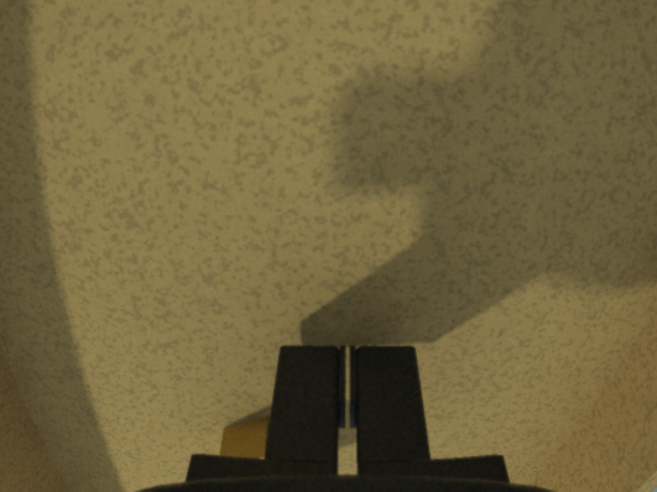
hmm, the surface at (x=538, y=261)... left of my hand or right?
right

Should the arm shift up or down, in the image from its camera, to be aimed at the tray located at (x=343, y=165)?
up

To aim at the surface at (x=519, y=320), where should the TCP go, across and up or down? I need it in cm. Round it.
right: 4 centimetres / up: 0 centimetres

Tell me the distance from the camera to the tray located at (x=343, y=165). I need it in cm. Round it.
roughly 9 centimetres

